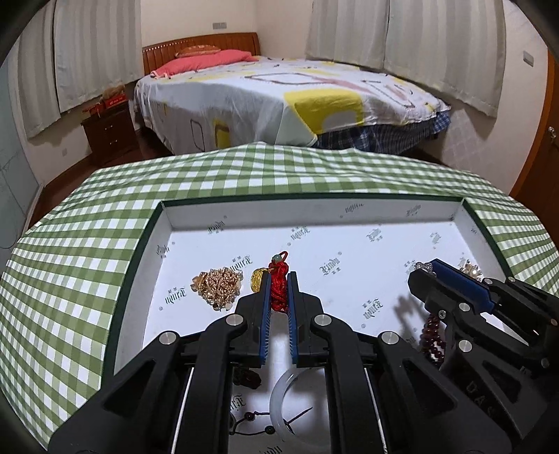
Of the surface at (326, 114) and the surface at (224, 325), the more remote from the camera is the surface at (326, 114).
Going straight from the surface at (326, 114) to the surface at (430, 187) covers 0.236 meters.
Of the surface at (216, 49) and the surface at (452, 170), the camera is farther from the surface at (216, 49).
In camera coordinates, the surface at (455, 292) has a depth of 0.083 meters.
